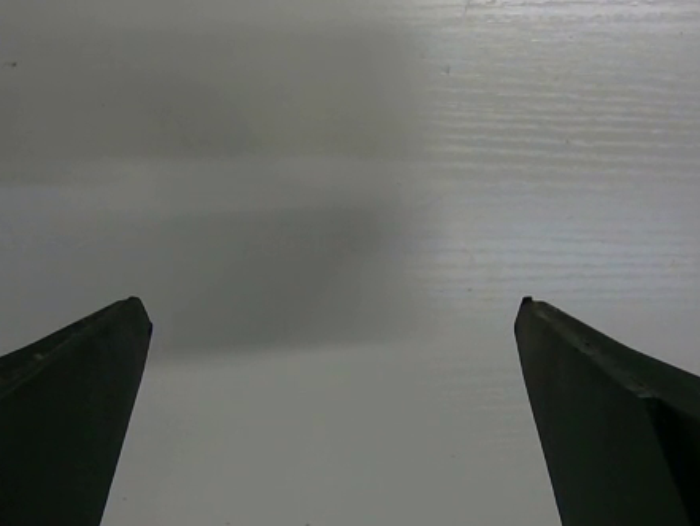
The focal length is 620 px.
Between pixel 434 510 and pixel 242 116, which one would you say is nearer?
pixel 242 116

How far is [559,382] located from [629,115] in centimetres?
10.0

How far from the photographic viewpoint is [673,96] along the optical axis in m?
0.181

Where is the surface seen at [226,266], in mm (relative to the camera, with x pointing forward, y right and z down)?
(196, -39, 1)

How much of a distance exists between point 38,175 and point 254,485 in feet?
0.446

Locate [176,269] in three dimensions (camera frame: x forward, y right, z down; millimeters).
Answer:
(195, -54, 2)

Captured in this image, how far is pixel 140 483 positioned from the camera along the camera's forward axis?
0.770ft

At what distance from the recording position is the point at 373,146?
7.16 inches

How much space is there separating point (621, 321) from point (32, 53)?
0.202 meters

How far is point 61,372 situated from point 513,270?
0.142 meters

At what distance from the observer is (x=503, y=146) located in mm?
184

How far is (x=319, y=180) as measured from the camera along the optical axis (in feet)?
0.609

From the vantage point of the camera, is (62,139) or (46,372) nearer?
(46,372)

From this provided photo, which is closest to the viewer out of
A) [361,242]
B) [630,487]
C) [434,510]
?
[630,487]

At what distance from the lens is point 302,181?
0.608 feet

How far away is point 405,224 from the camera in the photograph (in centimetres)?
19.4

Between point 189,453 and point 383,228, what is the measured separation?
0.366 feet

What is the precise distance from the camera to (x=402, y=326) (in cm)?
21.1

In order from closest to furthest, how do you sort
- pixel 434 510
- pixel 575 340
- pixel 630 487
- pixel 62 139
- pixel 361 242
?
pixel 630 487 → pixel 575 340 → pixel 62 139 → pixel 361 242 → pixel 434 510

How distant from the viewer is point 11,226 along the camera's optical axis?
0.608 ft

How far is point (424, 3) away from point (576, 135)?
0.061 metres

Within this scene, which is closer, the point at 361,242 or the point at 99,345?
the point at 99,345

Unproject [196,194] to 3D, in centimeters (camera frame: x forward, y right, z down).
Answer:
(18.5, -4.6, -2.0)
